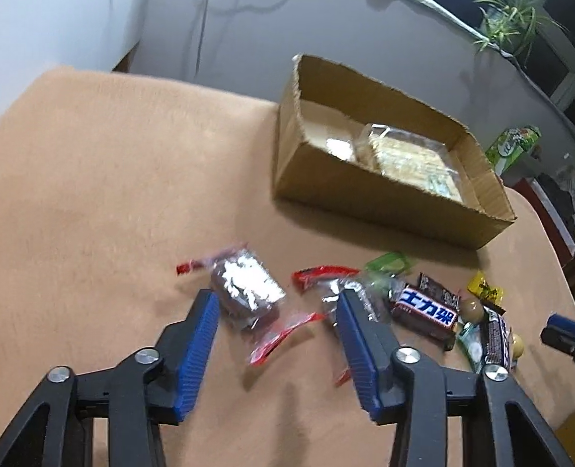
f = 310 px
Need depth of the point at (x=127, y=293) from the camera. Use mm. roughly 162 mm
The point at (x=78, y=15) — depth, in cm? roughly 26.0 cm
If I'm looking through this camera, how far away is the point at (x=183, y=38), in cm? roughly 58.1 cm
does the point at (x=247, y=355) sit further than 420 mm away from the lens no
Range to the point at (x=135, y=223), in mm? roughly 189 mm
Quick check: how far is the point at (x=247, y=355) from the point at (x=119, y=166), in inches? roughly 6.5 in
